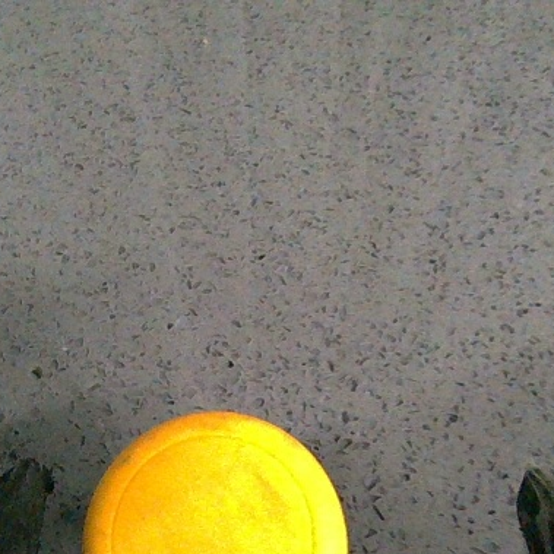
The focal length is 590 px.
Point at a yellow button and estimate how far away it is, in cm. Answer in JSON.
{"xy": [217, 550], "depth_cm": 7.7}
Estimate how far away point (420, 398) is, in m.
0.161
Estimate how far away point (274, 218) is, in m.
0.197
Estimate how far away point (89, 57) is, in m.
0.248
